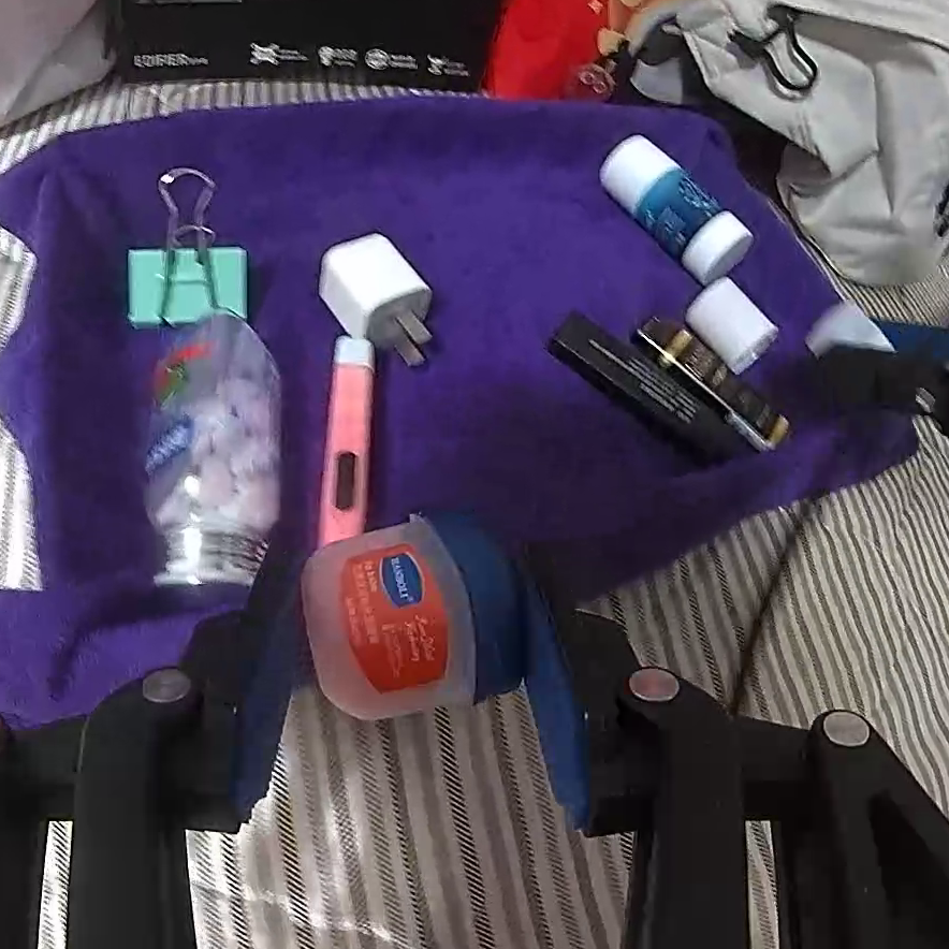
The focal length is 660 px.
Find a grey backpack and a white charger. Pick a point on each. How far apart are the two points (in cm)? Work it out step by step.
Grey backpack: pixel (870, 110), depth ≈ 27.0 cm
White charger: pixel (376, 292), depth ≈ 21.5 cm
Difference in the image plane ≈ 28.8 cm
Depth difference = 27.0 - 21.5 = 5.5 cm
Total distance = √(difference in the image plane² + depth difference²) = √(28.8² + 5.5²) = 29.3 cm
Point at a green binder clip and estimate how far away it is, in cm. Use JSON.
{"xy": [185, 283], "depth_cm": 21.9}
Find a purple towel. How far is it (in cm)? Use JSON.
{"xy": [505, 249], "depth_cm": 27.9}
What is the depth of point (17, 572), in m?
0.169
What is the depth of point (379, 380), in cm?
22.7
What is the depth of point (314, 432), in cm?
21.1
